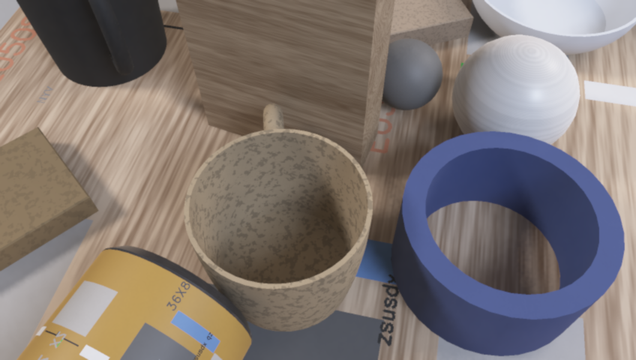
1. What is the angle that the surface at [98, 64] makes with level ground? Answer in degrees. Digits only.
87
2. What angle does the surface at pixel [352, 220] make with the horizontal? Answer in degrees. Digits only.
84
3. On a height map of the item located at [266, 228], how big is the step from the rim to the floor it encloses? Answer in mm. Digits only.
61
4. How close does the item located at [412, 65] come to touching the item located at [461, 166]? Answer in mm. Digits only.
50
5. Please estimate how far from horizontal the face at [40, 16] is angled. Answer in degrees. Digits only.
87
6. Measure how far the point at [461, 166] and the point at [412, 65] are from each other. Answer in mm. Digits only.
71
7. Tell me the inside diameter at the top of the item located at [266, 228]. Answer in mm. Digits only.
75
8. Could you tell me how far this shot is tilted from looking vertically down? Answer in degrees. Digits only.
35
